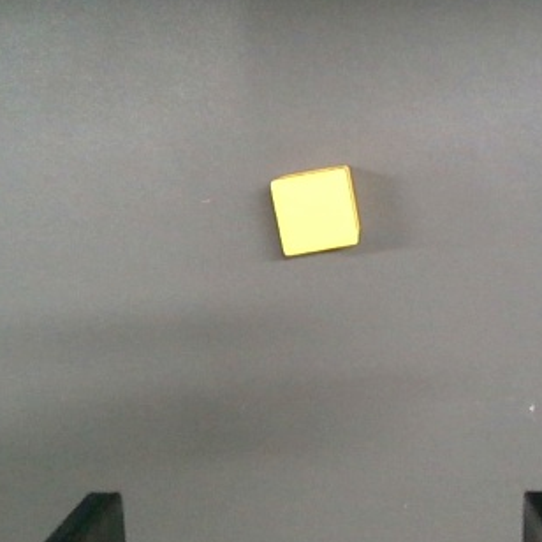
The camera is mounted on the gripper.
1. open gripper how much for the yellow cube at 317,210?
Maybe 5.0cm.
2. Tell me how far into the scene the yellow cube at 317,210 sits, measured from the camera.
Looks like 44.1cm.
